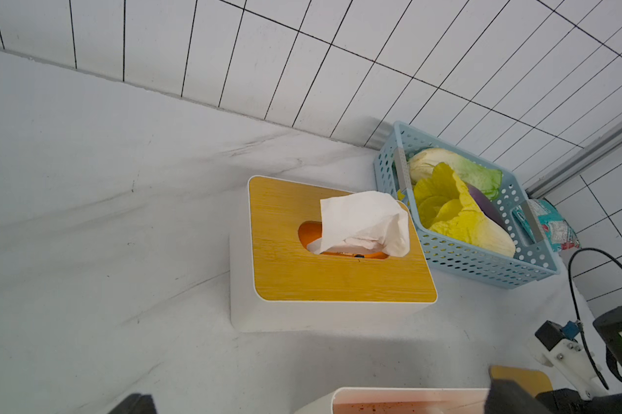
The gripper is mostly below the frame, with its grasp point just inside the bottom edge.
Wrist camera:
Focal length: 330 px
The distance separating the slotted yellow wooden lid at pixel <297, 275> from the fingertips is 21 cm.
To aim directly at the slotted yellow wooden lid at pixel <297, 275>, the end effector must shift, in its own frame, down.
